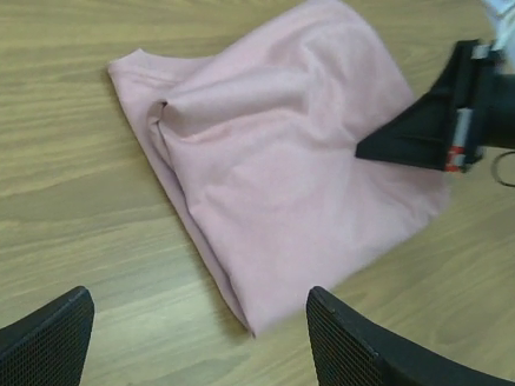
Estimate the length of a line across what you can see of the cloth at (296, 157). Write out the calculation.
Real size ≈ 21.8 cm
Edges: (234, 42), (357, 269)
Size in pixels = √((357 − 234)² + (269 − 42)²) = 258 px
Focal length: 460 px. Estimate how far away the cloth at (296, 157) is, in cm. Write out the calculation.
Depth = focal length × real size ÷ size in pixels = 460 × 21.8 ÷ 258 = 38.9 cm
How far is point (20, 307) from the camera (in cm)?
29.4
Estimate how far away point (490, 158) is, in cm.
56.0
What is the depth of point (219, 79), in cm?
36.3
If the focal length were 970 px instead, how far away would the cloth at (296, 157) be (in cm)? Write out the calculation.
Depth = focal length × real size ÷ size in pixels = 970 × 21.8 ÷ 258 = 82.0 cm
